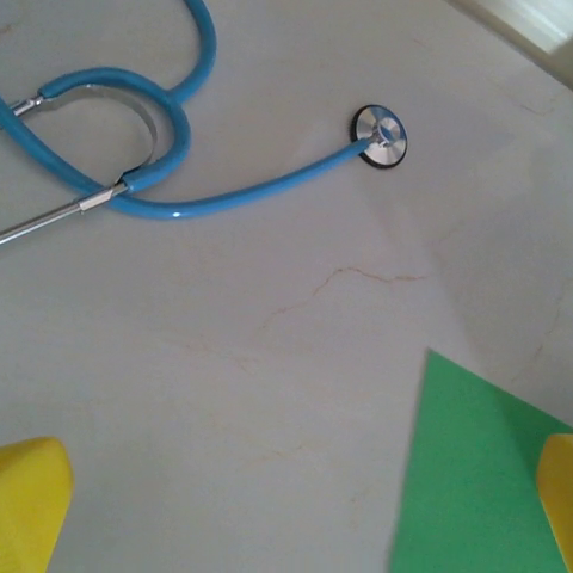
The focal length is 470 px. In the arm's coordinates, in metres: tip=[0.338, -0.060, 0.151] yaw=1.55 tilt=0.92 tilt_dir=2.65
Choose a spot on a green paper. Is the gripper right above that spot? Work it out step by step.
Green paper: at (474, 518)
Spot straight below the gripper: (144, 457)
Gap right in the image ≈ 0.202 m
Gap up in the image ≈ -0.040 m
Image right, in the arm's axes = (cos(yaw), sin(yaw)) = (cos(1.55), sin(1.55)) = (0.021, 1.000)
Image up, in the arm's axes = (-sin(yaw), cos(yaw)) = (-1.000, 0.021)
Move = gap right · image right + gap up · image up = 0.202 · (0.021, 1.000) + (-0.040) · (-1.000, 0.021) = (0.044, 0.201) m
Target = tip + move = (0.338, -0.060) + (0.044, 0.201) = (0.382, 0.141) m
Distance to move = √(0.044² + 0.201²) = 0.206 m
Lined up (within 0.02 m)? 0.206 ≥ 0.02, so no
